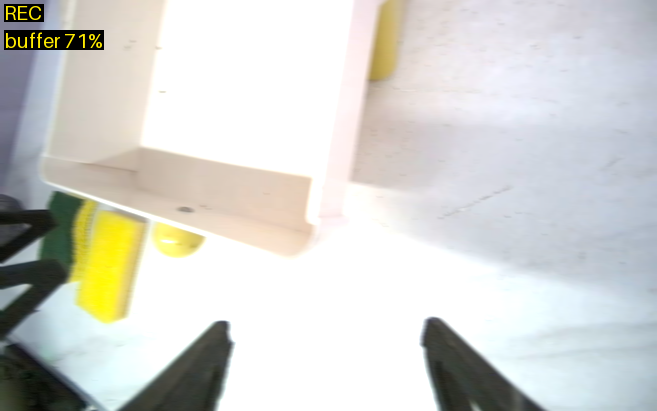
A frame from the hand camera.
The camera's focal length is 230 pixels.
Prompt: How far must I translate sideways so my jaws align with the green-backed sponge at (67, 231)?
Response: 14.0in to the left

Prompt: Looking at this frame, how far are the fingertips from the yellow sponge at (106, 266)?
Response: 12.9in

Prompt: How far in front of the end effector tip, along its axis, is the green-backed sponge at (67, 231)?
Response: 7.8in

